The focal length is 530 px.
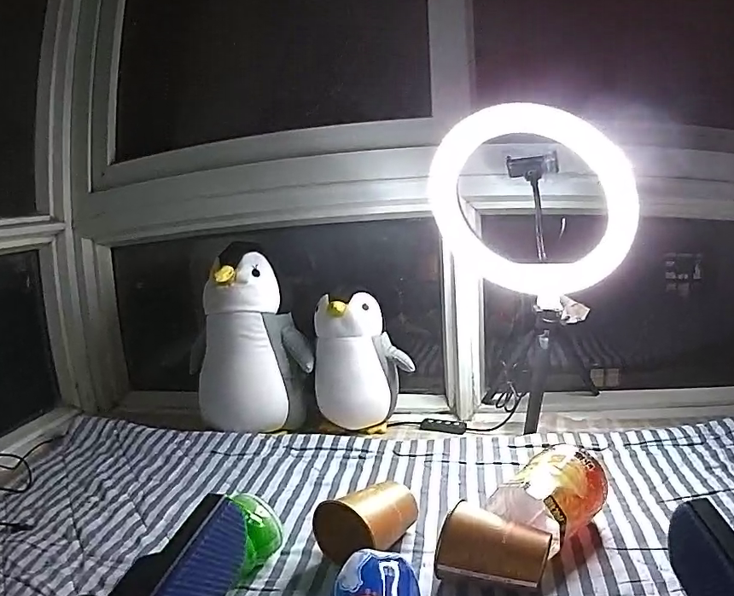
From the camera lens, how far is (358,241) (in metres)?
0.852

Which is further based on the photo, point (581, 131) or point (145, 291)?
point (145, 291)

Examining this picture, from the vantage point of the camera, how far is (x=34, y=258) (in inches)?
34.56

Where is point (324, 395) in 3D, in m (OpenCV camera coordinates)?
(-0.065, 0.145, 0.785)

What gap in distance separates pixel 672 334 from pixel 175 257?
89.2 centimetres

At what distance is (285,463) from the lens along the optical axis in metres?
0.671

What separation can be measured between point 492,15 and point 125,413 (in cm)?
95.2

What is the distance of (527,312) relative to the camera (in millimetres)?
767

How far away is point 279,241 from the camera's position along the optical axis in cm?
87.8

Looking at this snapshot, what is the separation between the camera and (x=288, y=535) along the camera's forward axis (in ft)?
1.660

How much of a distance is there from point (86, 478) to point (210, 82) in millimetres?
657

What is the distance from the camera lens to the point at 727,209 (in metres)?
0.668

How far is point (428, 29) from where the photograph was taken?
0.732 meters

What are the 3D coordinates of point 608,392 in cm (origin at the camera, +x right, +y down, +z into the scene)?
(39.5, 15.3, 79.2)

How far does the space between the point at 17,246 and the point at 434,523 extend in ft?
2.759

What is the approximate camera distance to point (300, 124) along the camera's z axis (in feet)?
2.673

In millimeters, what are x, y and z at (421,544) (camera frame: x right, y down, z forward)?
(47, 238, 470)

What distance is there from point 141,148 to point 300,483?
2.169 ft

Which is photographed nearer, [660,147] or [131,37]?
[660,147]

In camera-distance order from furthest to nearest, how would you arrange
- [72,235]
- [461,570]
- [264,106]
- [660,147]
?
[72,235], [264,106], [660,147], [461,570]

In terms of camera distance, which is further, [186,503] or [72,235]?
[72,235]

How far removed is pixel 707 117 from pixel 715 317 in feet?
1.118

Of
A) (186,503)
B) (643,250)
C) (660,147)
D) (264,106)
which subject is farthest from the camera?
(264,106)
